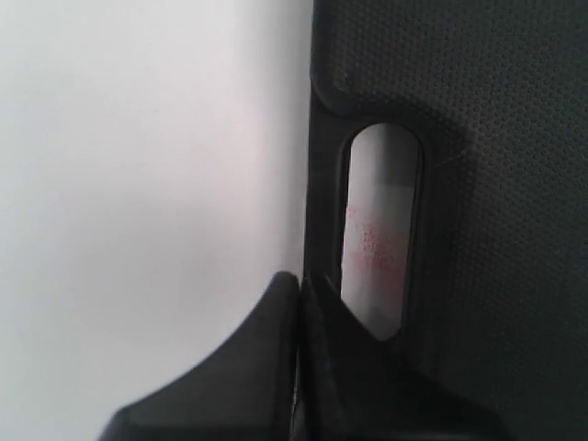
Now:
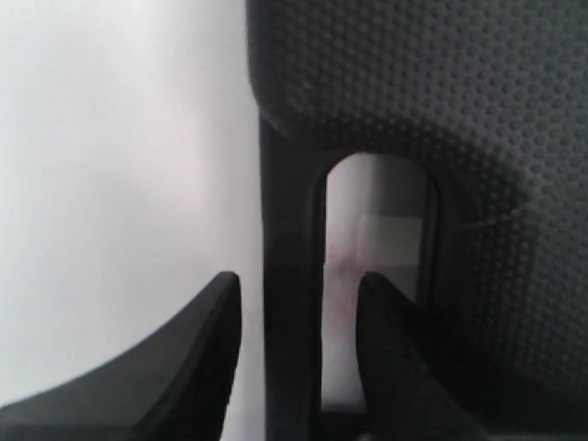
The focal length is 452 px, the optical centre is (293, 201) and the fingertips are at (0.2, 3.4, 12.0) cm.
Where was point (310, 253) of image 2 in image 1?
[338, 197]
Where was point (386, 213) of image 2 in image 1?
[390, 183]
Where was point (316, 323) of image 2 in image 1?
[339, 255]
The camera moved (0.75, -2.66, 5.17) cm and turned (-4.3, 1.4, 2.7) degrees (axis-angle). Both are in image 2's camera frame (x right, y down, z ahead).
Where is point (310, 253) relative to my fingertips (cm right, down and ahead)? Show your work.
Same point in image 1: (338, 197)
Lens distortion: small
Without the rotation = (338, 197) rotated by (4.3, -1.4, -2.7) degrees = (326, 161)
Disparity in y = 161 - 253 = -92 px
Pixels from centre = 161 - 201 = -40 px
Depth = (focal length * move down - pixels from centre * move ahead) / disparity = (452 * (-2.66) - (-40) * 5.17) / (-92) = (-1202.32 - (-206.8)) / (-92) = -995.52 / (-92) = 10.8 cm
Right of the camera = (x - centre x) * depth / focal length = (310 - 293) * 10.8 / 452 = 0.4 cm
Down from the camera = (y - centre y) * depth / focal length = (253 - 201) * 10.8 / 452 = 1.2 cm
From the fingertips = (right, down, depth) - fingertips = (0.4, 1.2, 10.8) - (0.2, 3.4, 12.0) = (0.2, -2.2, -1.2) cm
Would closing now pinch that exact spot? no
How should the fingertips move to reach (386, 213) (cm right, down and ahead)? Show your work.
Same point in image 1: (390, 183)
Lens distortion: small
Without the rotation = (390, 183) rotated by (4.3, -1.4, -2.7) degrees = (377, 145)
Disparity in y = 145 - 213 = -68 px
Pixels from centre = 145 - 201 = -56 px
Depth = (focal length * move down - pixels from centre * move ahead) / disparity = (452 * (-2.66) - (-56) * 5.17) / (-68) = (-1202.32 - (-289.52)) / (-68) = -912.8 / (-68) = 13.4 cm
Right of the camera = (x - centre x) * depth / focal length = (386 - 293) * 13.4 / 452 = 2.8 cm
Down from the camera = (y - centre y) * depth / focal length = (213 - 201) * 13.4 / 452 = 0.4 cm
From the fingertips = (right, down, depth) - fingertips = (2.8, 0.4, 13.4) - (0.2, 3.4, 12.0) = (2.6, -3.0, 1.4) cm
Would closing now pinch that exact spot? no
